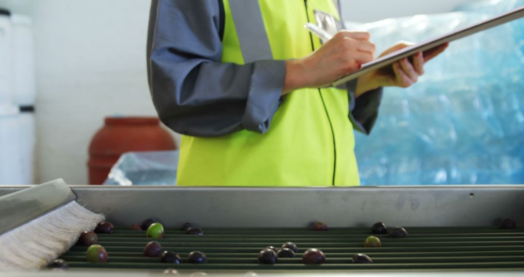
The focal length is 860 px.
closer to viewer pixel (280, 176) vs the terracotta pot ... pixel (280, 176)
how much farther pixel (55, 18) is than the rolled-up sleeve cuff at (264, 95) ... 2.35 meters
the terracotta pot at (124, 142) / the rolled-up sleeve cuff at (264, 95) distance ... 2.02 meters
depth at pixel (211, 45) ... 1.55 meters
estimated depth of pixel (296, 36) ... 1.63 meters
pixel (55, 18) ↔ pixel (280, 176) distance ... 2.55 meters
Distance (pixel (296, 36), pixel (211, 45)) ... 0.18 meters
